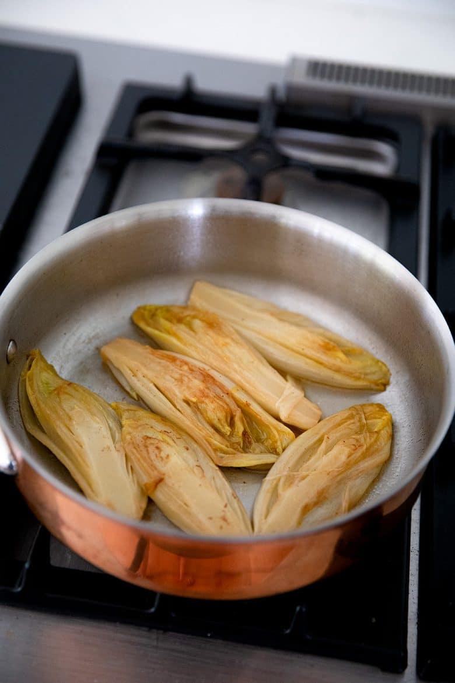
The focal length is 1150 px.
In this photo, of the spot at pixel [115, 60] and the black cast iron burner grate at pixel [262, 151], the more distant one is the spot at pixel [115, 60].
Along the camera's viewing axis, the caramelized endive half at pixel [293, 340] is 28.2 in out.
The spot at pixel [436, 42] lies at roughly 38.0 in from the camera.
Seen from the camera, the spot at pixel [292, 450] lies at a depth of 25.8 in.
Looking through the camera, the spot at pixel [164, 422] is about 26.3 in away.
